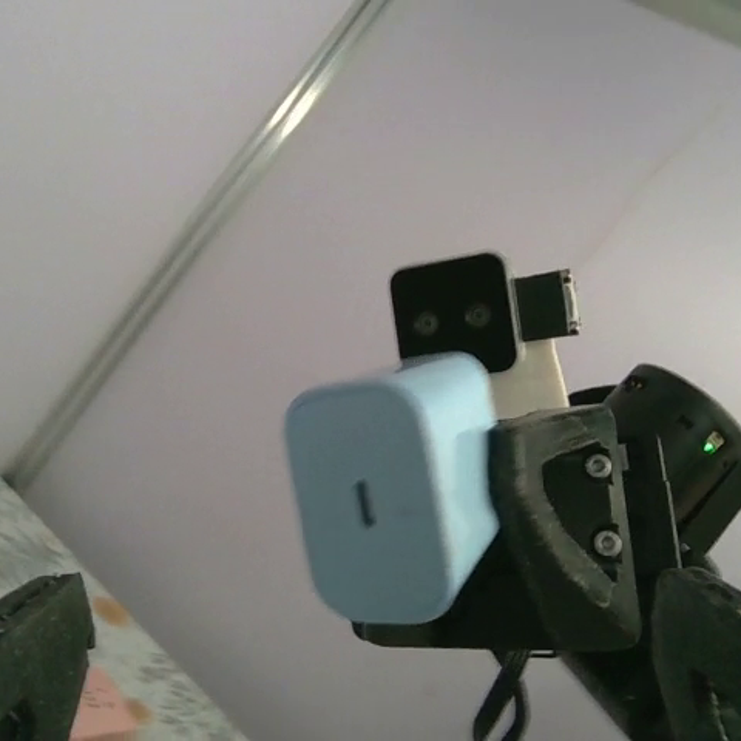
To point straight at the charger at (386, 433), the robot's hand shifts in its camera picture up.
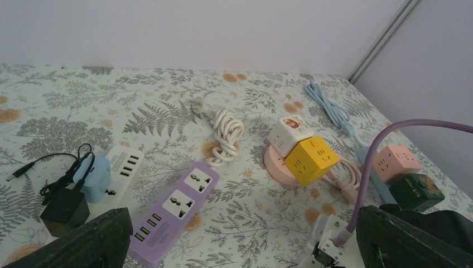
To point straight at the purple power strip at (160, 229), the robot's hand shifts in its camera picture down.
